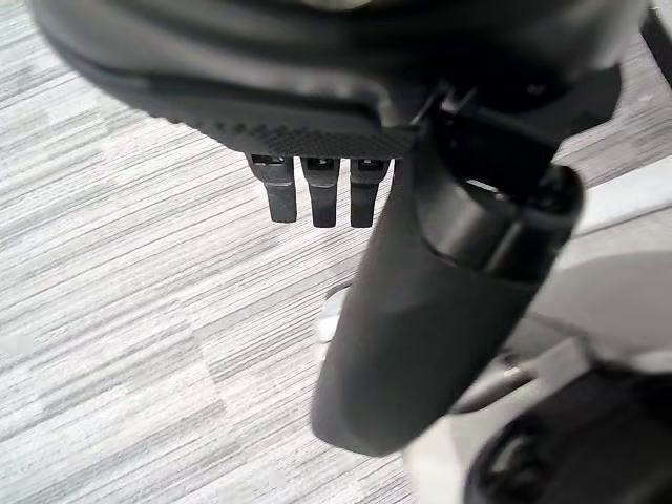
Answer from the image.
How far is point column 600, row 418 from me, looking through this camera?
Approximately 11.0cm.

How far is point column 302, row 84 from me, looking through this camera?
Approximately 5.1cm.

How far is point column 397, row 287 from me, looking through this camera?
Approximately 6.8cm.

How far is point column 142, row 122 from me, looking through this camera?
Approximately 53.0cm.

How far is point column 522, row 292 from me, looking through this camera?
Approximately 6.2cm.

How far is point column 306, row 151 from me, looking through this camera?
Approximately 7.2cm.

